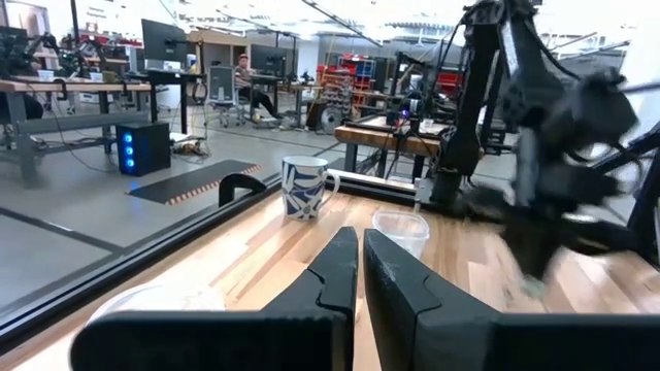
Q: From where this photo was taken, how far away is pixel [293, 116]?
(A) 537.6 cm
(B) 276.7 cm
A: (A)
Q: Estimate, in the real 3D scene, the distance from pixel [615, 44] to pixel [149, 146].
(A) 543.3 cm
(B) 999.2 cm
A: (A)
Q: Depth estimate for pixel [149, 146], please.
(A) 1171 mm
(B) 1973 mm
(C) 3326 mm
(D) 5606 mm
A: (C)
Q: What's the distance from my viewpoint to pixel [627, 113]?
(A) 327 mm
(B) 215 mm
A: (A)
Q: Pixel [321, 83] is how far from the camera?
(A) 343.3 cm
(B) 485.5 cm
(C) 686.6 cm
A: (B)
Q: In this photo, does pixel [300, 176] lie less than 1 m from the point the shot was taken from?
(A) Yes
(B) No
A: (A)
